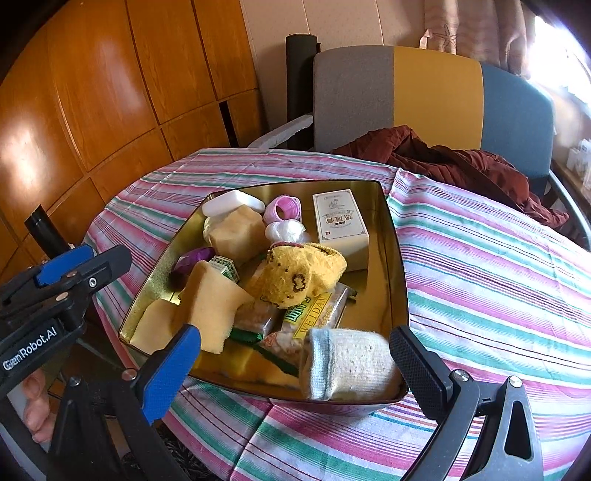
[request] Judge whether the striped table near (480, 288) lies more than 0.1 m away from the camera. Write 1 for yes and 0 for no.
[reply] 1
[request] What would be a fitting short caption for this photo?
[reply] Robot gripper over a filled tin
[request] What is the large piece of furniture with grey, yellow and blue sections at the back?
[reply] A chair
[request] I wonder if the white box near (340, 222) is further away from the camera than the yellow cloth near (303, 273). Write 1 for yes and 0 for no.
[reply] 1
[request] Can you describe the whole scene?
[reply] A gripper with black and blue parts reaches over a table covered by a striped cloth. On the table is a gold container packed with small items, including tan blocks, a white box and bundled fabric. Behind it are a multicoloured chair, a dark red cloth and a wood-panelled surface.
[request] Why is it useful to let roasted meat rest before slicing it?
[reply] Resting helps the meat hold on to more of its juices when it is cut.
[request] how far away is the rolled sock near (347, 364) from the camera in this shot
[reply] 0.133 m
